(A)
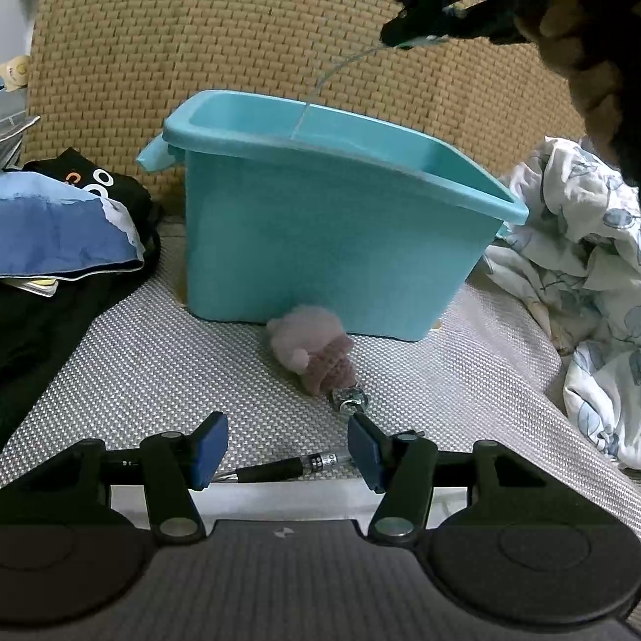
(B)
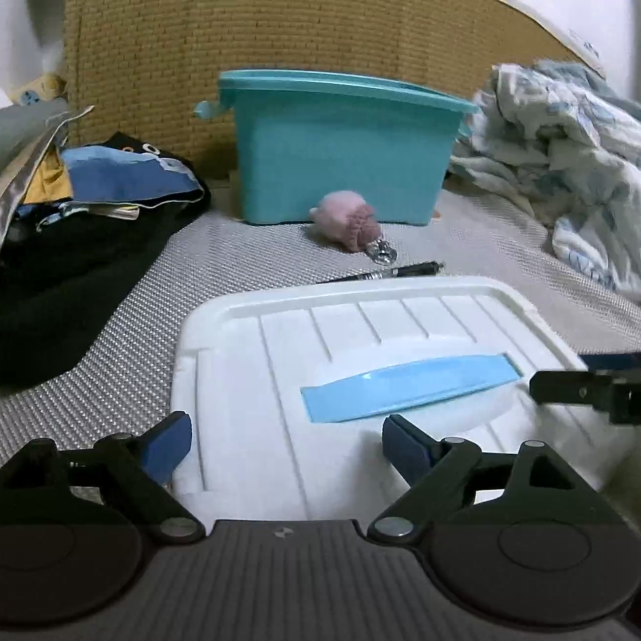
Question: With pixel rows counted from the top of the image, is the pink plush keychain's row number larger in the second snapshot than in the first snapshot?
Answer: no

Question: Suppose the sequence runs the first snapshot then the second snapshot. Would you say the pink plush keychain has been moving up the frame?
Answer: yes

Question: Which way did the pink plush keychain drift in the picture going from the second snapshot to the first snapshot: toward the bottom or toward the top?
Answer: toward the bottom

